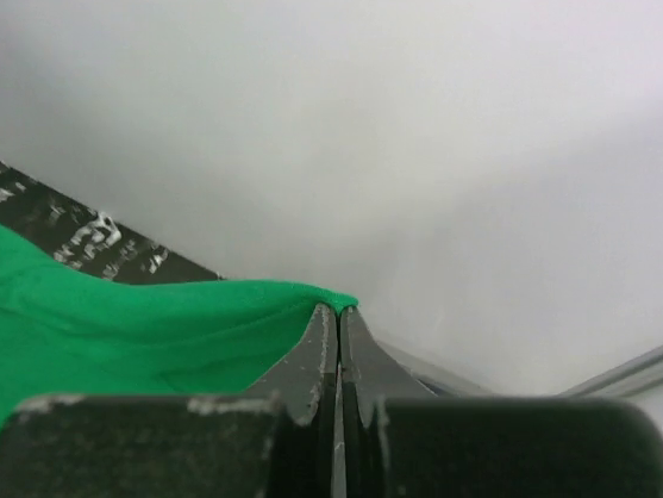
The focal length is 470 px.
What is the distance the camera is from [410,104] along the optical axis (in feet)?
1.29

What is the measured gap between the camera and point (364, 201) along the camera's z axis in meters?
0.48

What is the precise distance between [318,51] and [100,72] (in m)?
0.23

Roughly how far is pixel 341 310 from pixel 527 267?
1.280 feet

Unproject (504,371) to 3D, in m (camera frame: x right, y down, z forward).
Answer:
(0.229, 0.162, 0.610)

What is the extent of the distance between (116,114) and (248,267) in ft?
0.77

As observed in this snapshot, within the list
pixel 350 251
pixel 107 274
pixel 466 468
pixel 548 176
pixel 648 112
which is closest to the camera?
pixel 466 468

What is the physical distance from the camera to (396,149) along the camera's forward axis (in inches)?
16.84

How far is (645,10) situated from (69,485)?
385 mm

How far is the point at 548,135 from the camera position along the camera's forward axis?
373 mm

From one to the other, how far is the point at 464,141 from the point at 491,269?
0.16 meters

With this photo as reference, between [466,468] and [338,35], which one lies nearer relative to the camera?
[466,468]

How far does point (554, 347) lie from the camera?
0.55m

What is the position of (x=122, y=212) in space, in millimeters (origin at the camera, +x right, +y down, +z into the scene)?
(-275, -48, 619)

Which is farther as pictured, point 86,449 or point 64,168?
point 64,168

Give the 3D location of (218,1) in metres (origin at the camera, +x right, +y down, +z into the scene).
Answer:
(-0.092, -0.201, 0.382)

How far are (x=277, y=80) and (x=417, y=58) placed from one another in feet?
0.41

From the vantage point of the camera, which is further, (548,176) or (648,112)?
(548,176)

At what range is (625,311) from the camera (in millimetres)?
475

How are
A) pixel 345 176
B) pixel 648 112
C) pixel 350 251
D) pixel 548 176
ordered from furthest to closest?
pixel 350 251 → pixel 345 176 → pixel 548 176 → pixel 648 112

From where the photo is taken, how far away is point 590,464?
31mm

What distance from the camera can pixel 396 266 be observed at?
534mm

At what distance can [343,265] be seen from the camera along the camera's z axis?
0.56 metres
